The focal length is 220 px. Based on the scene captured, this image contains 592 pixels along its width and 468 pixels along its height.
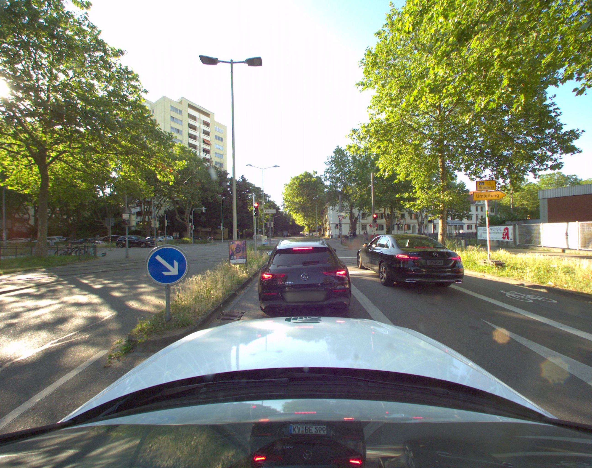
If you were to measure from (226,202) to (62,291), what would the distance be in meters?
53.5

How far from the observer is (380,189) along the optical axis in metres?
31.9

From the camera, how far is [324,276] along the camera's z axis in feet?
12.4

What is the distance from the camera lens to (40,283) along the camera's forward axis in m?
7.84

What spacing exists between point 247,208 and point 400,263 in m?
59.9

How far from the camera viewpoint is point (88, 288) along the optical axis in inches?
271

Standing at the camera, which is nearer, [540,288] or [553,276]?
[540,288]

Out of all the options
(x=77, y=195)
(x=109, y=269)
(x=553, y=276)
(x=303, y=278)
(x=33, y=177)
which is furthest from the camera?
(x=77, y=195)

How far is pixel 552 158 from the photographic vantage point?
40.5 ft

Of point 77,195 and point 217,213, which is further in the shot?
point 217,213

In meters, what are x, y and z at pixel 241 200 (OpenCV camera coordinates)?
(-15.92, -8.81, 60.64)

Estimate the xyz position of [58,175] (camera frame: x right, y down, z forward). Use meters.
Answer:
(-18.29, -4.29, 16.75)

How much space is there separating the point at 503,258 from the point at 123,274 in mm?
16533

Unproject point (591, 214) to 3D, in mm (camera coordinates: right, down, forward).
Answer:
(23714, -1486, 18039)

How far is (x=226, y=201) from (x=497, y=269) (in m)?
55.5

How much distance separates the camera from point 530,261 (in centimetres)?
866

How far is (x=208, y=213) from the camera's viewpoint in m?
53.7

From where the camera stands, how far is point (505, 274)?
720cm

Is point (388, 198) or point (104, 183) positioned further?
point (388, 198)

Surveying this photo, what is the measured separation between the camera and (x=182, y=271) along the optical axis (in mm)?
3707

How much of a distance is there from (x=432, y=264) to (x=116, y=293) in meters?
8.53

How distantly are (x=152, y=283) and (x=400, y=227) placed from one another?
61942 millimetres

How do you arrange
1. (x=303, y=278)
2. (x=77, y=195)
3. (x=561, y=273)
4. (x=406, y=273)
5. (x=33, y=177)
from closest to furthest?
1. (x=303, y=278)
2. (x=406, y=273)
3. (x=561, y=273)
4. (x=33, y=177)
5. (x=77, y=195)
